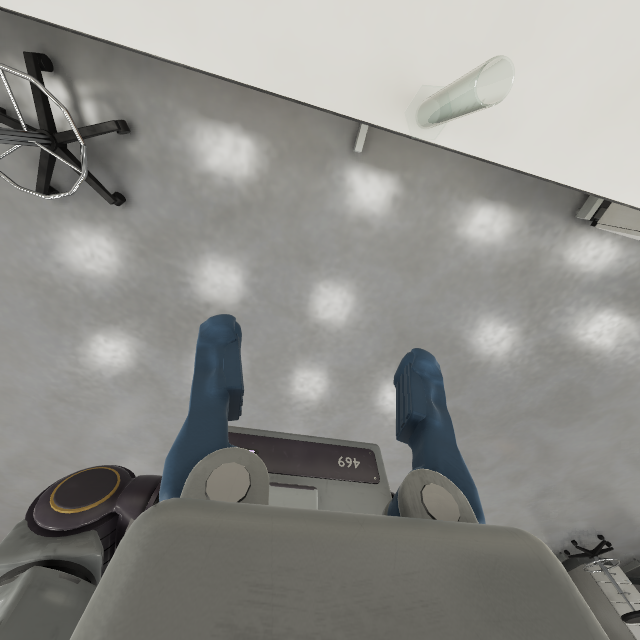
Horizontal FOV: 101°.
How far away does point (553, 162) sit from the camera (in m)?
0.436

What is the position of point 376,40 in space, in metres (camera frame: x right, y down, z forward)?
(0.077, -0.383, 0.358)

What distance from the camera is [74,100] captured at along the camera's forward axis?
42.17 inches

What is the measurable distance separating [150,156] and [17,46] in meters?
0.522

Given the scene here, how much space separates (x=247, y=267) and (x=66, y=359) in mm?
1418

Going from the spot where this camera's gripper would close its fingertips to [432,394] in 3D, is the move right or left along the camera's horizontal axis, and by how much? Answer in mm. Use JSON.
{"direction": "right", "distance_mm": 42}

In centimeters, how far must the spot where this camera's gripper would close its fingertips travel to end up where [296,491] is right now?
25.2

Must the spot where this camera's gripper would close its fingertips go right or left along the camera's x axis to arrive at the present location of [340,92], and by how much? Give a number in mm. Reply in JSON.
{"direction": "right", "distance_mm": 29}

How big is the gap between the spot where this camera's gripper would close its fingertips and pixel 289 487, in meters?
0.252

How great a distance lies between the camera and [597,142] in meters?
0.423

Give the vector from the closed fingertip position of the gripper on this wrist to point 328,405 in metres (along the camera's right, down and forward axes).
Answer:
(0.064, 0.640, 1.875)

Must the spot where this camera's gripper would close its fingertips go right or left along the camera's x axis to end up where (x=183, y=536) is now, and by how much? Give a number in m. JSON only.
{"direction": "left", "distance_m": 0.020}

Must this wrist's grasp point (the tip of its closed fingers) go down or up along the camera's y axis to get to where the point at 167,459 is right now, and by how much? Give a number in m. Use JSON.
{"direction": "down", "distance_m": 0.018}

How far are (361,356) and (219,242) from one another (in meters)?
1.113

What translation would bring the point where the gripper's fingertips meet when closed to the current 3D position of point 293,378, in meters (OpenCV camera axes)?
(-0.189, 0.401, 1.730)

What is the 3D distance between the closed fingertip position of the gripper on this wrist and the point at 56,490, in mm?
362

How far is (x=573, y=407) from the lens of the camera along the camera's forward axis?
2.070 m

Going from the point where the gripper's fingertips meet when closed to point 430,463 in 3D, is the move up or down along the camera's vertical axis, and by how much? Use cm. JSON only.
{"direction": "down", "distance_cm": 2.7}

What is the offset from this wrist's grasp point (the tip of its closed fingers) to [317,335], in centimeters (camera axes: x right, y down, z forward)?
(-1.7, 8.5, 155.2)

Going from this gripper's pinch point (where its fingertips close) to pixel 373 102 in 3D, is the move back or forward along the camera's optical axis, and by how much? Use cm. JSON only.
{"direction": "forward", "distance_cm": 26.9}
